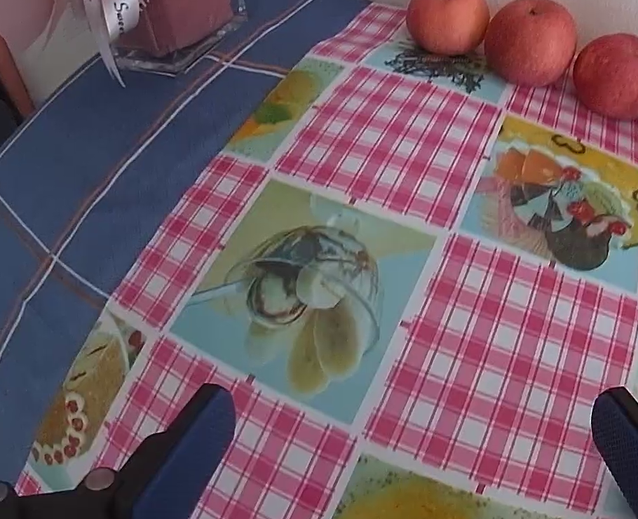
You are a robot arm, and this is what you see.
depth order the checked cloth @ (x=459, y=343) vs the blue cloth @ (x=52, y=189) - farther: The blue cloth.
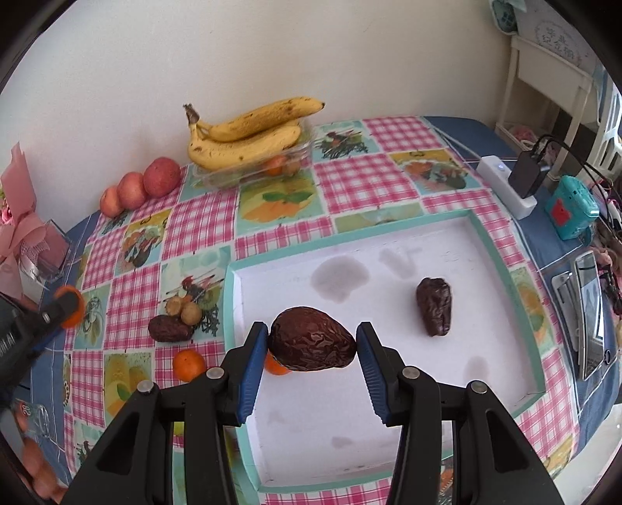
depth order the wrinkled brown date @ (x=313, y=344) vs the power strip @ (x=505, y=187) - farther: The power strip.
